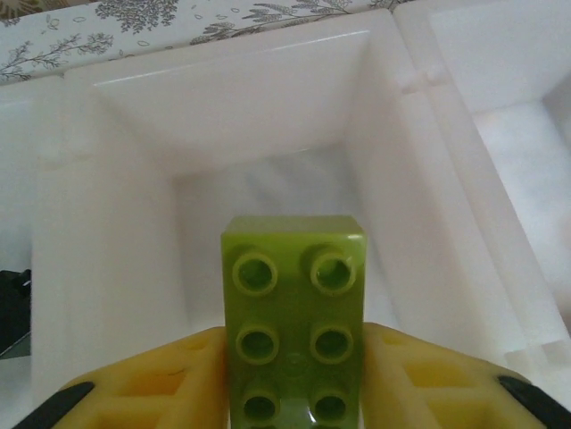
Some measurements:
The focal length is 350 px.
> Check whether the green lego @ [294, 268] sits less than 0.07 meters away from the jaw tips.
Yes.
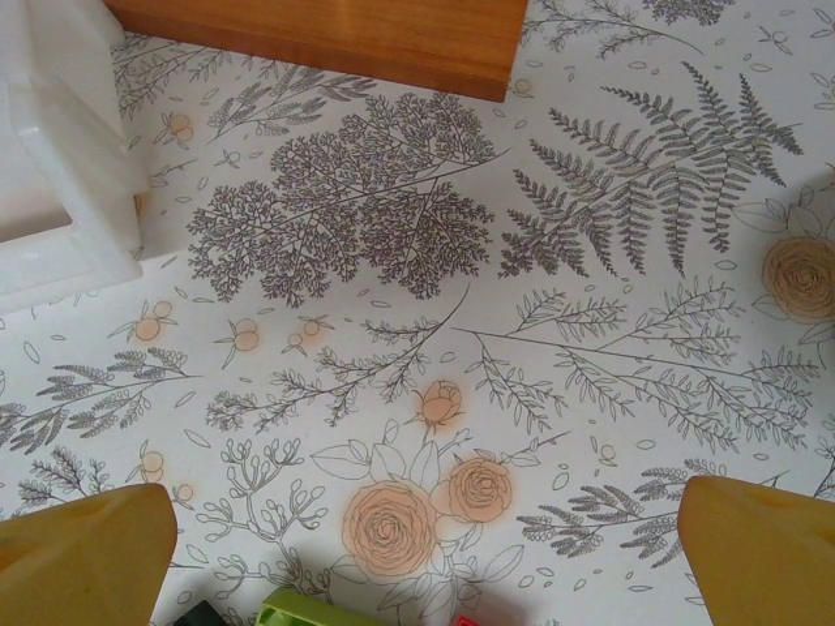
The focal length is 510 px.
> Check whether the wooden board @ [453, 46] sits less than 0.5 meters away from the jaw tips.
Yes.
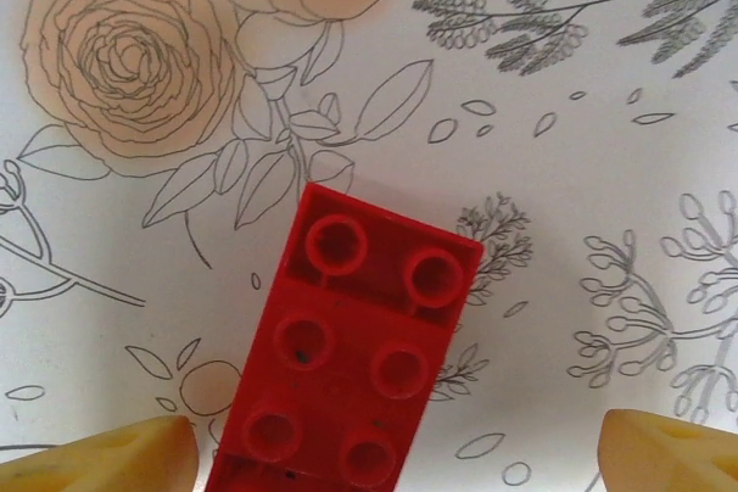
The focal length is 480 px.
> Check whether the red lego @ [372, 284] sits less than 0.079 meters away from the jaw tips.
Yes.
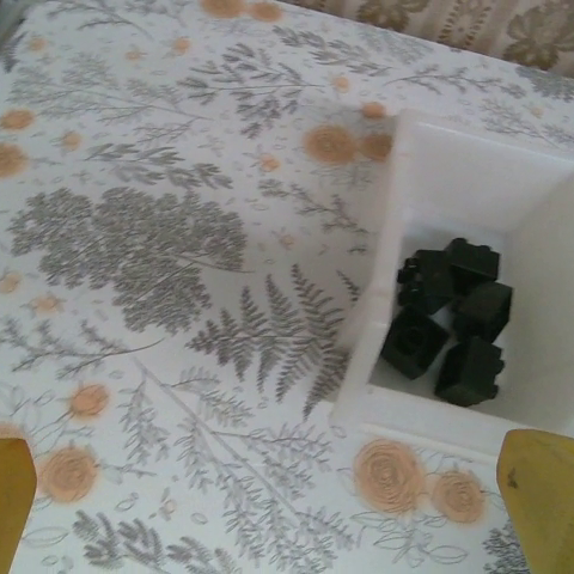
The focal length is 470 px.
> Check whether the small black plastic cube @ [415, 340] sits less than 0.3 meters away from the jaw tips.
Yes.
